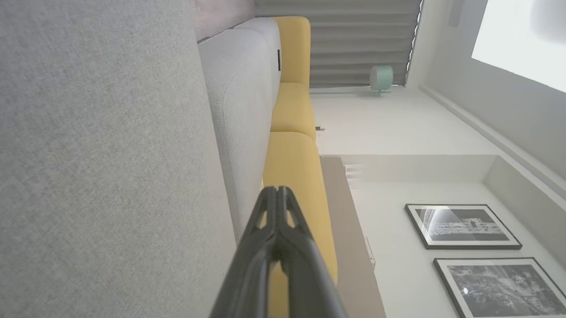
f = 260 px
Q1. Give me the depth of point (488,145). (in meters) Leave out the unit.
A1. 2.231

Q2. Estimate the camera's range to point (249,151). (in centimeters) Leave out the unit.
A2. 80.8

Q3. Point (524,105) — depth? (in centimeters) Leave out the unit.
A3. 215.8

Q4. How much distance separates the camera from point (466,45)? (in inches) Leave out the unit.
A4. 114.6

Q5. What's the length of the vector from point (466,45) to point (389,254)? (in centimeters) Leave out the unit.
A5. 264.4

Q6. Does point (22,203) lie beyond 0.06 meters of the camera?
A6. yes

